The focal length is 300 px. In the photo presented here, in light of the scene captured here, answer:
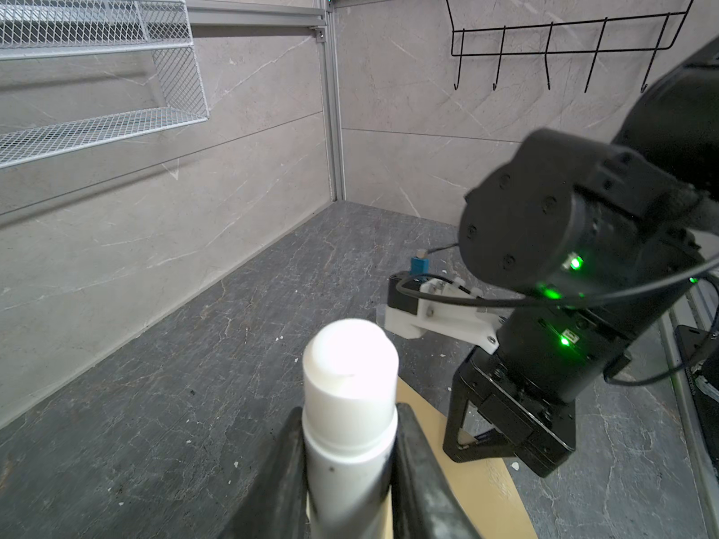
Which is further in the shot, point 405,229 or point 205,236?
point 405,229

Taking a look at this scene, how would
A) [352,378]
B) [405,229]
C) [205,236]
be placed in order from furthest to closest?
[405,229] → [205,236] → [352,378]

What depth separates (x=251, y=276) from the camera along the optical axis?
61.0 centimetres

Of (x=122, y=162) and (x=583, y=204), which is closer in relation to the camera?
(x=583, y=204)

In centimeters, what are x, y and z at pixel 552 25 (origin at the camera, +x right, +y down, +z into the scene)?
(33.6, -39.8, 51.6)

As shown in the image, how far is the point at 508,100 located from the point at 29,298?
85.1 centimetres

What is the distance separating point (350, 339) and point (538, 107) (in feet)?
2.280

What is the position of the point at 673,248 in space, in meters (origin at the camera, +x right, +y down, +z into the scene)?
(0.153, -0.010, 0.150)

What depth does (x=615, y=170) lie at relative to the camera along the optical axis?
11.7cm

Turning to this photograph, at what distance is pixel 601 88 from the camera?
1.725 feet

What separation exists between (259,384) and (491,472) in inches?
11.50

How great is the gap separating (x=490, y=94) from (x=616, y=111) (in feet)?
0.709

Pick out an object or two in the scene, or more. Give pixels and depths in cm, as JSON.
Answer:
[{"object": "plain white glue stick", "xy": [350, 364], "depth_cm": 6.8}]

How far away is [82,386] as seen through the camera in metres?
0.424

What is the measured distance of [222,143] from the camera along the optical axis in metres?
0.572

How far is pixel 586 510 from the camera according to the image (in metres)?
0.301

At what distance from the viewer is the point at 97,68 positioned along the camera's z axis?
0.388 m

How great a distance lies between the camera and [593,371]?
0.591 feet
